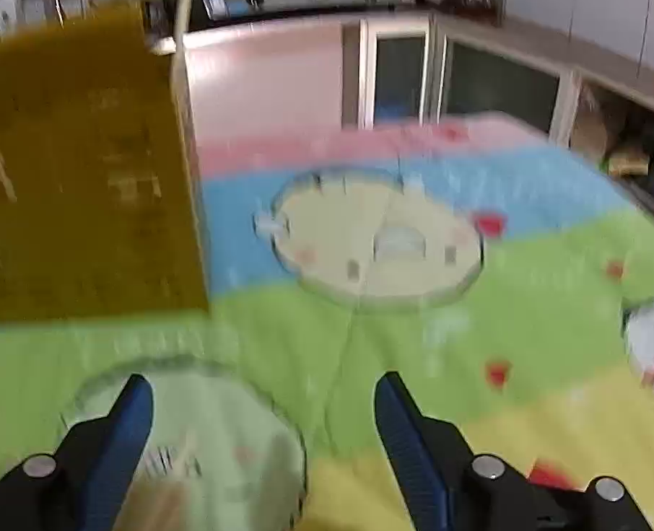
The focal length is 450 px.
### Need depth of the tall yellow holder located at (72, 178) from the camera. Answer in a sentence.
Measured from the camera, the tall yellow holder located at (72, 178) is 18.0 centimetres away.

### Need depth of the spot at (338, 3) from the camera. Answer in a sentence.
Measured from the camera, the spot at (338, 3) is 118.5 centimetres away.

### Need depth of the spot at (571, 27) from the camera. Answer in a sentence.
Measured from the camera, the spot at (571, 27) is 142.6 centimetres away.

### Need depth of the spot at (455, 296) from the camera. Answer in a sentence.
Measured from the camera, the spot at (455, 296) is 25.0 centimetres away.

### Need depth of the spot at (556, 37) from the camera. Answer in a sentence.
Measured from the camera, the spot at (556, 37) is 130.4 centimetres away.

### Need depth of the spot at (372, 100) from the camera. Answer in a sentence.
Measured from the camera, the spot at (372, 100) is 141.0 centimetres away.

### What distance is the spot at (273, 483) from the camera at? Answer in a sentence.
From the lens, the spot at (273, 483) is about 17.0 centimetres away.

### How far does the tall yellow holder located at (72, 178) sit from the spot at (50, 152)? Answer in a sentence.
distance from the spot at (50, 152) to the tall yellow holder located at (72, 178) is roughly 1.7 centimetres

